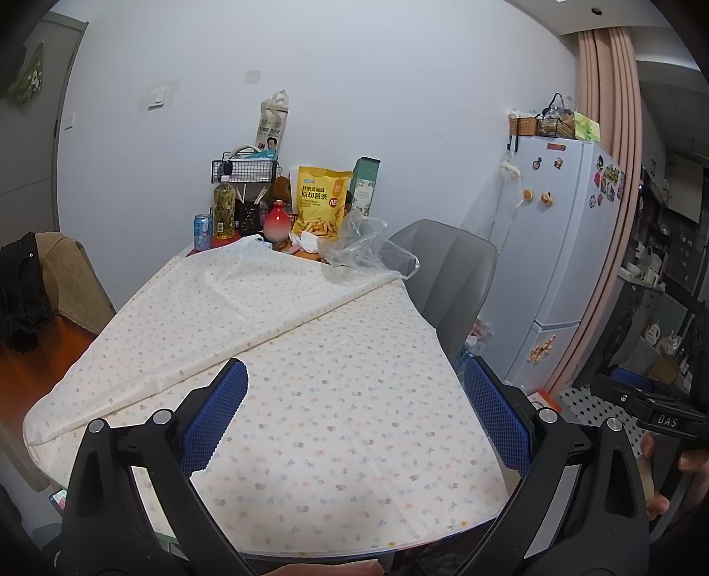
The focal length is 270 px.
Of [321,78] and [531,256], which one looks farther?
[531,256]

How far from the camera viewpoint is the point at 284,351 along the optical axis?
0.44 meters

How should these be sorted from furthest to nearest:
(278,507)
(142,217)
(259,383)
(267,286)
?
1. (142,217)
2. (267,286)
3. (259,383)
4. (278,507)

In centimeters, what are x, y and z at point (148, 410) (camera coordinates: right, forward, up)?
(-27.9, 26.1, -17.1)

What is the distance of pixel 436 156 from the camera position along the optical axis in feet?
3.83

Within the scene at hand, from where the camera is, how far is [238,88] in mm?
887

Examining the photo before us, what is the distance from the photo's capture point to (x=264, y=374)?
38.5 cm

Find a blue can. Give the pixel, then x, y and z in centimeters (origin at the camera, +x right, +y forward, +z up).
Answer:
(203, 231), at (-47.1, 74.7, 16.5)

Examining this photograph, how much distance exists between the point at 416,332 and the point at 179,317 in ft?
1.61

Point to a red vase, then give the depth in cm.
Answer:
(277,222), 91.8 cm

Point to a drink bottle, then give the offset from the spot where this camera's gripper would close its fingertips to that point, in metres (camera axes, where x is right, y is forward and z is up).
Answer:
(224, 208), offset (-0.465, 0.743, 0.303)

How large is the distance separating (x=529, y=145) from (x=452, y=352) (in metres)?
1.08

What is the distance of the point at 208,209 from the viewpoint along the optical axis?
109.0cm

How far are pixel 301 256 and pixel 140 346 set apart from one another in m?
0.59

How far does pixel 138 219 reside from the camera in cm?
102.4

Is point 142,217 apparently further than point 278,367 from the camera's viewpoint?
Yes

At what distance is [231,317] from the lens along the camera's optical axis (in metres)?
0.50

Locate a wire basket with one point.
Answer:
(244, 171)

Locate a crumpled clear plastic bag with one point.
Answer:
(364, 248)

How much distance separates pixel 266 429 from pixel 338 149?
1.11 metres

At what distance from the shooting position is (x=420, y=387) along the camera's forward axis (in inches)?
16.34

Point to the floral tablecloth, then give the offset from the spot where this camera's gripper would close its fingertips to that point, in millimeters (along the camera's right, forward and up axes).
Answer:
(310,399), offset (-61, 229, -129)

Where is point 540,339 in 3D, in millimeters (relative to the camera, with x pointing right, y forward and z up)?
(877, 1045, -260)
